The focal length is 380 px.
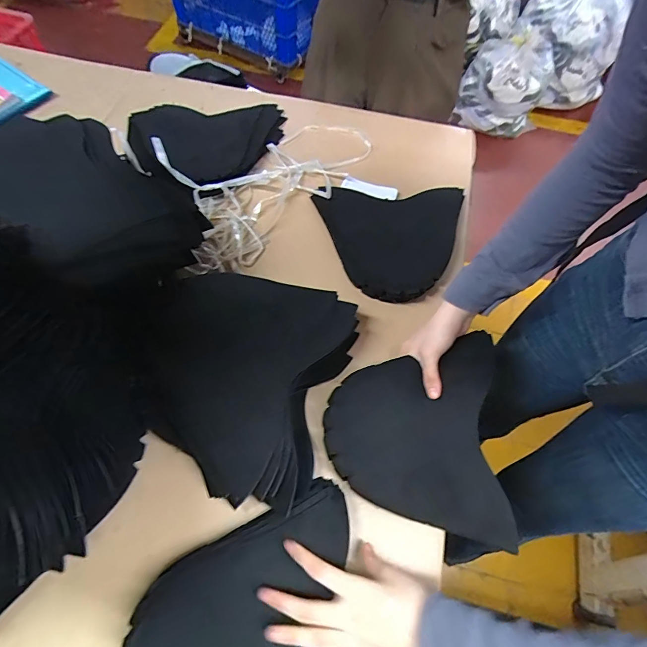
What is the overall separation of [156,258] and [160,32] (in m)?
2.491

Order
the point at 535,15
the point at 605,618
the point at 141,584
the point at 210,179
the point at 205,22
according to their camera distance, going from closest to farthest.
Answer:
the point at 141,584 → the point at 210,179 → the point at 605,618 → the point at 535,15 → the point at 205,22

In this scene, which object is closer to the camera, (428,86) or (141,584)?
(141,584)

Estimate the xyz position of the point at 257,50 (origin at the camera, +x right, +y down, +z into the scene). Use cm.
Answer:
(-34.9, -143.7, 198.8)

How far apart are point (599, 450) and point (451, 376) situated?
0.215 metres

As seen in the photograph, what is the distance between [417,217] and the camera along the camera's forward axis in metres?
0.653

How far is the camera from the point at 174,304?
0.482 meters

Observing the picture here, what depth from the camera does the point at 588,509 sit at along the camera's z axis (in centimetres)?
51.2

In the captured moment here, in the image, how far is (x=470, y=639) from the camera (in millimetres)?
302

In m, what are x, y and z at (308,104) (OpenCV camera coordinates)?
(-0.030, -0.448, 0.771)

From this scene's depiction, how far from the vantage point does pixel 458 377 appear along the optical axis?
486mm

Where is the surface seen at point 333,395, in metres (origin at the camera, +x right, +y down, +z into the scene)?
(0.012, 0.090, 0.475)

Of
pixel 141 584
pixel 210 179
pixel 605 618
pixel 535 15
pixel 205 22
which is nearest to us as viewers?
pixel 141 584

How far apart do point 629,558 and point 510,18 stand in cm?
211.1

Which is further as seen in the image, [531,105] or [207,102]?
[531,105]

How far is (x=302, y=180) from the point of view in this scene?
69.1 centimetres

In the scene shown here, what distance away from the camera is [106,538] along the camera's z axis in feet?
1.462

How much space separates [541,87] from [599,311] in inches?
65.97

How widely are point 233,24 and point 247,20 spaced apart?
0.117 m

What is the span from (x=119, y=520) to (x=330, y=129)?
0.736m

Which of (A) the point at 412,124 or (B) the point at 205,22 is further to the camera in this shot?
(B) the point at 205,22

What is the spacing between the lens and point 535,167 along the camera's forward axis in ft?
6.485

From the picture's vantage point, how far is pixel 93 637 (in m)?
0.400
